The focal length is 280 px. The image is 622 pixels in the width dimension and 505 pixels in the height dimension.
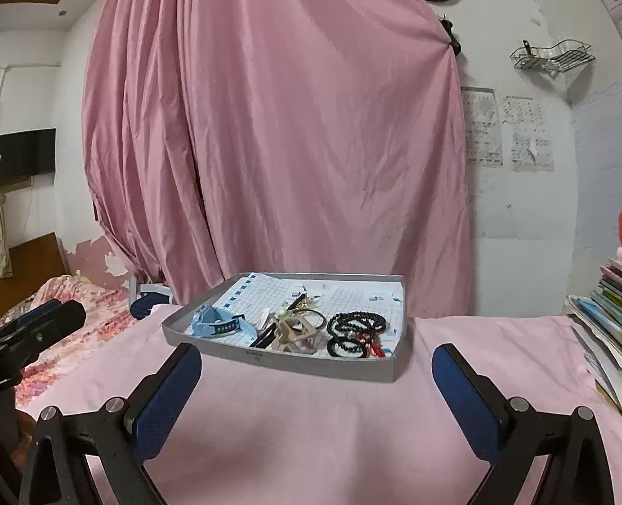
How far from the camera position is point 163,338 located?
0.40 meters

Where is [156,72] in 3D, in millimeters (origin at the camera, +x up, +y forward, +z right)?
(762, 842, -648)

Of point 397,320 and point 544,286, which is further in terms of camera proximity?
point 544,286

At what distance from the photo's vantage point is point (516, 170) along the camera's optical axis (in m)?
0.73

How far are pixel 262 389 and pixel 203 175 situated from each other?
0.83 metres

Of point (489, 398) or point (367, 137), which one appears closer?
point (489, 398)

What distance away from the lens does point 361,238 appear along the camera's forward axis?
0.87 meters

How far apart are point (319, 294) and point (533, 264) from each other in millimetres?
852

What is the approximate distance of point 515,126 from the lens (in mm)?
684

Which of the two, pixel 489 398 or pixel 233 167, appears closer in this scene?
pixel 489 398

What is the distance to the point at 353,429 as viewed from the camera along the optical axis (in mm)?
211

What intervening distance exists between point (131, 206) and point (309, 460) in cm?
130.1

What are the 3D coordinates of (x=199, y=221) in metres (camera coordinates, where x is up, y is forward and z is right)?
(0.112, 0.926, -0.396)

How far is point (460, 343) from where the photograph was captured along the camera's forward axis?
11.98 inches

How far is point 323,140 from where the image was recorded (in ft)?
2.71

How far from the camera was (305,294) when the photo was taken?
47.3cm

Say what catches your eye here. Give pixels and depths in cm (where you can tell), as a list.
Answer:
- shallow grey tray [321, 365]: 28.5 cm
- pink cloth [321, 426]: 22.1 cm
- black bead bracelets [357, 325]

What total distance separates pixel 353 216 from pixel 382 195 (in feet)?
0.36
